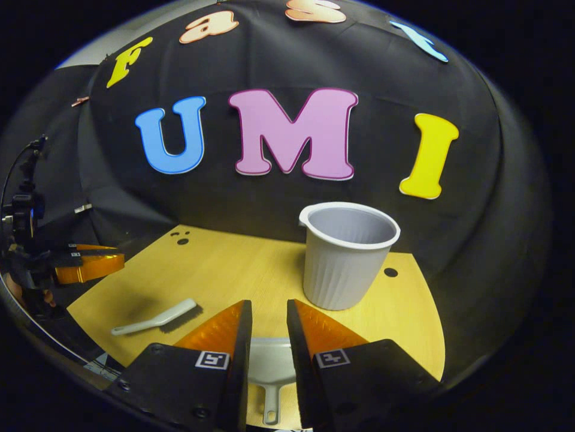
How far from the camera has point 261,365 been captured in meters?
0.273

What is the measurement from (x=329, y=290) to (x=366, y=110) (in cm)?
50.9

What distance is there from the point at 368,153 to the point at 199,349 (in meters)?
0.558

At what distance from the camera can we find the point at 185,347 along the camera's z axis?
7.6 cm

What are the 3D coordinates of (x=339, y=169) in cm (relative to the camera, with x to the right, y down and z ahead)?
(15.1, -14.9, 51.8)

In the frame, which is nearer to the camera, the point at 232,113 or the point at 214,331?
the point at 214,331

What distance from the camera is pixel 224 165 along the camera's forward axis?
0.579 m

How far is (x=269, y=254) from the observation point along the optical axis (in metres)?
0.662

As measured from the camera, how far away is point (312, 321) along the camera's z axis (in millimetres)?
121

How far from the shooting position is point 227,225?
2.442 feet

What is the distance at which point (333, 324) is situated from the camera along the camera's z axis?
0.115 m

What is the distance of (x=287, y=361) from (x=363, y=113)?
677 mm

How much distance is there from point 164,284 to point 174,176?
45.2cm

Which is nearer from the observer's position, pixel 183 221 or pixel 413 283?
pixel 413 283

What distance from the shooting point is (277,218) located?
670mm

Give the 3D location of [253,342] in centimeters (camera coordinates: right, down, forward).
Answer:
(-6.5, 31.5, 33.0)

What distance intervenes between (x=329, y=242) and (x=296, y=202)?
30.6 cm

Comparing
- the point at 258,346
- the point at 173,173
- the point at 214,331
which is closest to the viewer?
the point at 214,331

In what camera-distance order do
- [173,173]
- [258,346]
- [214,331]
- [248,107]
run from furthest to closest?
[173,173]
[248,107]
[258,346]
[214,331]

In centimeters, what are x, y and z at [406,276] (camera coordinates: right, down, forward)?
(41.1, 22.7, 53.2)

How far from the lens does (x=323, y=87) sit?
383mm

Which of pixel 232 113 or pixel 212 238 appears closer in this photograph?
pixel 232 113

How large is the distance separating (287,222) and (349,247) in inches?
14.83
